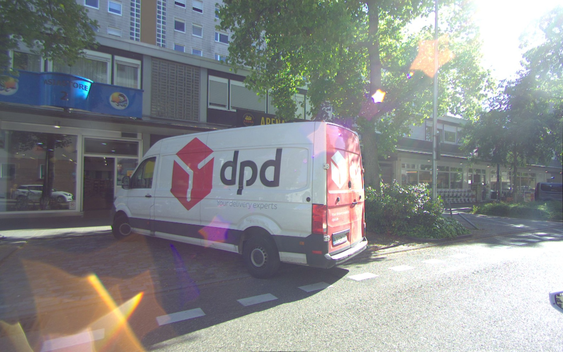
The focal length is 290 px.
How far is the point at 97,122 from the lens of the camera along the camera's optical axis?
38.4ft

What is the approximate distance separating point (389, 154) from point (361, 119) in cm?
1172

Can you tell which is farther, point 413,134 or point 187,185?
point 413,134

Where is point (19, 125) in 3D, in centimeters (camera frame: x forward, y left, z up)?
(1057, 969, 187)

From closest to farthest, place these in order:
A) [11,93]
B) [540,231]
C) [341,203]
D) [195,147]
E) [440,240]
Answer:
[341,203]
[195,147]
[440,240]
[11,93]
[540,231]

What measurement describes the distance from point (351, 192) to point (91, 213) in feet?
34.7

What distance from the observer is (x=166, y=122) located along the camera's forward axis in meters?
11.1

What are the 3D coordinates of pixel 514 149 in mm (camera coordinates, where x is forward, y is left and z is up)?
(16695, -13341, 1610)

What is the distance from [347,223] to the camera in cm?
492

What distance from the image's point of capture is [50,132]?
38.2 feet

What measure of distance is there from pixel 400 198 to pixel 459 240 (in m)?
1.93

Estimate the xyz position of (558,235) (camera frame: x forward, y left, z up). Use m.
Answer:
(8.79, -8.37, -1.68)

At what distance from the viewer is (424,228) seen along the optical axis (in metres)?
8.43

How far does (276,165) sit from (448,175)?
24.9 m

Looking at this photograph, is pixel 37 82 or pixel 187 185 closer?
pixel 187 185

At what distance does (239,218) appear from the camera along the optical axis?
5.09m

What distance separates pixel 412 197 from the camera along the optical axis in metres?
8.89

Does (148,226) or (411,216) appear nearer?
(148,226)

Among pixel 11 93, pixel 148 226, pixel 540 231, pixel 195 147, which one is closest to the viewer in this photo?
pixel 195 147

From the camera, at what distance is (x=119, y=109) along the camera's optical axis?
33.8 ft

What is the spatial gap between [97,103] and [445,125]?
2542cm

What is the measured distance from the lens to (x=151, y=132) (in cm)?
1333

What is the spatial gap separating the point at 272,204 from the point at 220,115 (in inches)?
429
